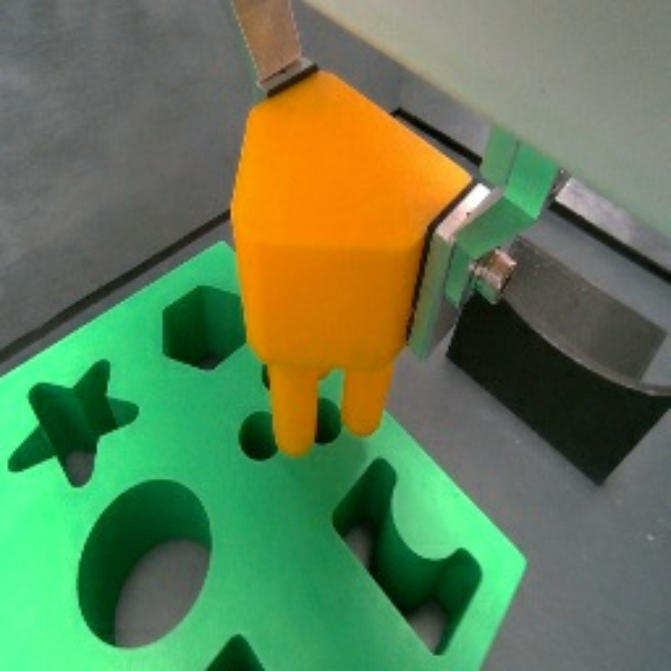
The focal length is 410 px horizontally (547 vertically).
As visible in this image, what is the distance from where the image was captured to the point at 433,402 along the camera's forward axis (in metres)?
0.291

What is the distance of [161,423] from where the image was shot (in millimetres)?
204

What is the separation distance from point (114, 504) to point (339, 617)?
106 mm

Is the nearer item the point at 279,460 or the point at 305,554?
the point at 305,554

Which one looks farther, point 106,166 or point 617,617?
point 106,166

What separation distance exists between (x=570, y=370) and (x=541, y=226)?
0.213 metres

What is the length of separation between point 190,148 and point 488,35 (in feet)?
1.094

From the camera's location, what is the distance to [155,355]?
22.6 centimetres

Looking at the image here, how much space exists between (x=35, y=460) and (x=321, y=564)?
14.7 cm

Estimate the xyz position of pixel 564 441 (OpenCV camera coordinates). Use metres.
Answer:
(0.159, 0.052, 0.272)

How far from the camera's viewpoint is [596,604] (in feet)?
0.748

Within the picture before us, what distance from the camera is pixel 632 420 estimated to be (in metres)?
0.235

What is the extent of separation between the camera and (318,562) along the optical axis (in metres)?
0.177

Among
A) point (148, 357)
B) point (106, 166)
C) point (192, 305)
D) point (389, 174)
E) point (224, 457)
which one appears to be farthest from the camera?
point (106, 166)

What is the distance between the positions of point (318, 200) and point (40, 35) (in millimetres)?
298

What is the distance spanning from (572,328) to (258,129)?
297mm

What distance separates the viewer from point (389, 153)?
12.3cm

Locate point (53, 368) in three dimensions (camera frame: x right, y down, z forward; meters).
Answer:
(-0.145, 0.012, 0.215)

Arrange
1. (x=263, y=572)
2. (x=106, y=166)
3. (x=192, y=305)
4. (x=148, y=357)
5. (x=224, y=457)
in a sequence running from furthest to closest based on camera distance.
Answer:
(x=106, y=166) > (x=192, y=305) > (x=148, y=357) > (x=224, y=457) > (x=263, y=572)

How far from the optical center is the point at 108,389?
0.693 feet

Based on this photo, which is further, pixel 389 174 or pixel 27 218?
pixel 27 218

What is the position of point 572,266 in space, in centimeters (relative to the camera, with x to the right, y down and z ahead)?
(23.6, -5.2, 39.1)

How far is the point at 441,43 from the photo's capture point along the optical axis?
0.226ft
